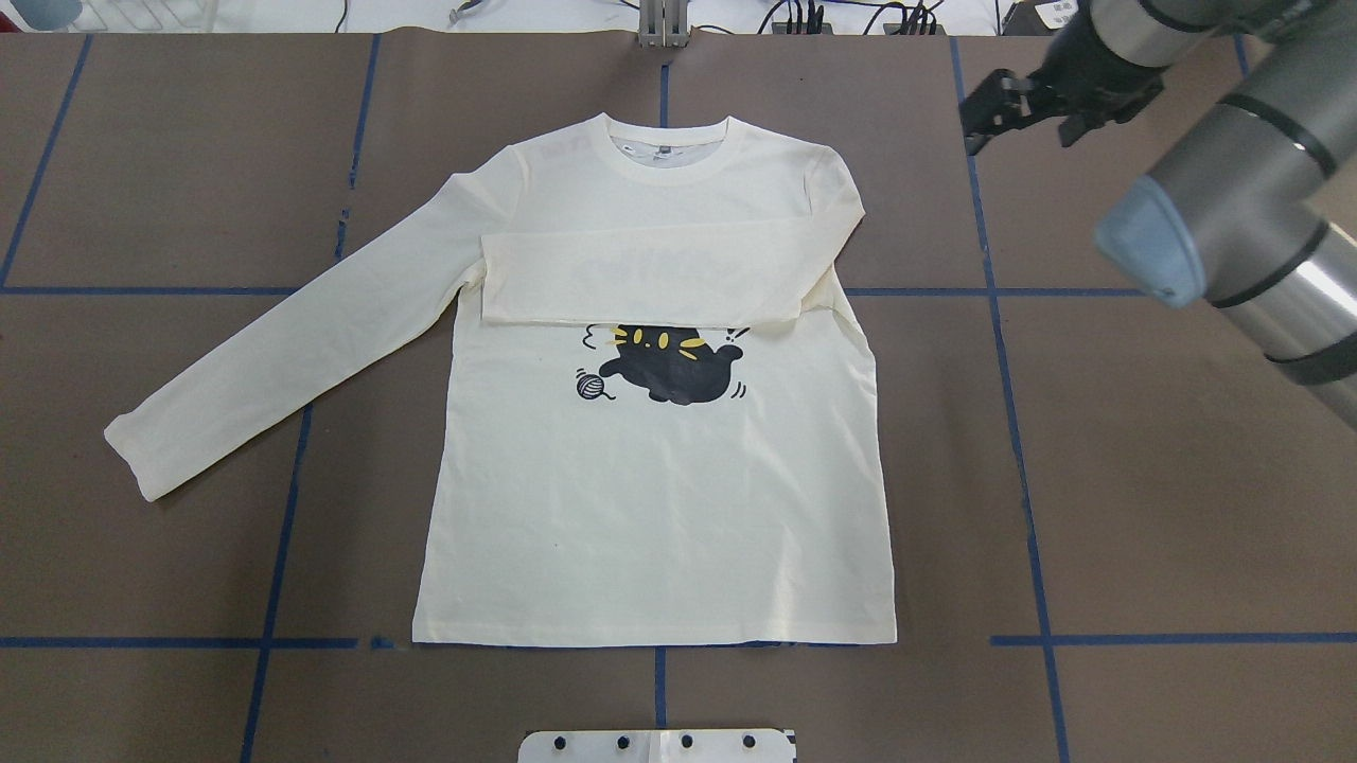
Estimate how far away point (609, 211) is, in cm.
93.5
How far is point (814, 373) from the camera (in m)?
0.857
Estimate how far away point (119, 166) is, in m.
0.948
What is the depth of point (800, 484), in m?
0.810
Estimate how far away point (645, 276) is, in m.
0.901
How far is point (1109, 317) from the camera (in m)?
0.894
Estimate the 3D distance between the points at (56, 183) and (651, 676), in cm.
95.6
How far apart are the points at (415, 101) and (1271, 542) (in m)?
1.148
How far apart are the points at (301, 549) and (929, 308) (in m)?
0.758
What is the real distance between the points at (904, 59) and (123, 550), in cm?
112.4
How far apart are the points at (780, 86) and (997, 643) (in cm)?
74.7
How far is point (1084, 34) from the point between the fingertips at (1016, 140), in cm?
16.2
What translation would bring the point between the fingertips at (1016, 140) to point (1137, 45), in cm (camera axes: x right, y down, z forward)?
-0.8, 0.0, -19.4
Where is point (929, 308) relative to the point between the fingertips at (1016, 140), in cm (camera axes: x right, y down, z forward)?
-0.9, 13.4, 21.3
